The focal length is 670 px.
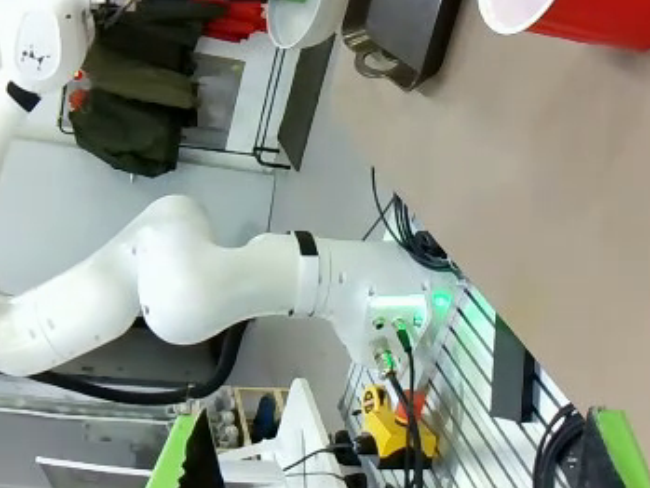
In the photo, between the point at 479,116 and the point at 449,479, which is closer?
the point at 479,116

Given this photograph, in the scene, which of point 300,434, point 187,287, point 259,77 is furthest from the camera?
point 259,77

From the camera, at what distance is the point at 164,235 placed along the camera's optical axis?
840mm

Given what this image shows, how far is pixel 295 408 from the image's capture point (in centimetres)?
123.9

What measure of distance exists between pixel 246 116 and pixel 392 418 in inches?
126.22

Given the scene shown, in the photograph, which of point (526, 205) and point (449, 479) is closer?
point (526, 205)

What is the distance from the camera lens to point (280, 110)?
3.914 metres

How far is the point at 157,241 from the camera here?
2.742ft

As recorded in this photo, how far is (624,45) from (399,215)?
59.1cm

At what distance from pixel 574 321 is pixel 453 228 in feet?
0.625

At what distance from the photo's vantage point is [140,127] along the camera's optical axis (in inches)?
129.85

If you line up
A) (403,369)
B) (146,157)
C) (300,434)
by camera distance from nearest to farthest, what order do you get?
(403,369) < (300,434) < (146,157)

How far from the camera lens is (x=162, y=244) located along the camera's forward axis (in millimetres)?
830

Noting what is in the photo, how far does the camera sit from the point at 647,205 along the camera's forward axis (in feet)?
1.286

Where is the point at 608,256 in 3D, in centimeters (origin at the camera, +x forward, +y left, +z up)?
(42.4, -18.8, -0.9)

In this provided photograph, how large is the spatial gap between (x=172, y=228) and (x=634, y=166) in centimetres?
59.2

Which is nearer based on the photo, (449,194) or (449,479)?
(449,194)

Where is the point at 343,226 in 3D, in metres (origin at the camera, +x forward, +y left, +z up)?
(3.350, -0.091, 0.087)

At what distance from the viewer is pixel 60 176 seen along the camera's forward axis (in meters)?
3.881

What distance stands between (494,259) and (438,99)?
0.200 metres

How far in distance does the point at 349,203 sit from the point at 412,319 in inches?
95.39

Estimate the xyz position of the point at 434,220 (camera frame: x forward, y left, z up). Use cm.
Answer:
(65.4, -10.7, 2.3)

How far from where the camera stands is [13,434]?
3561 mm
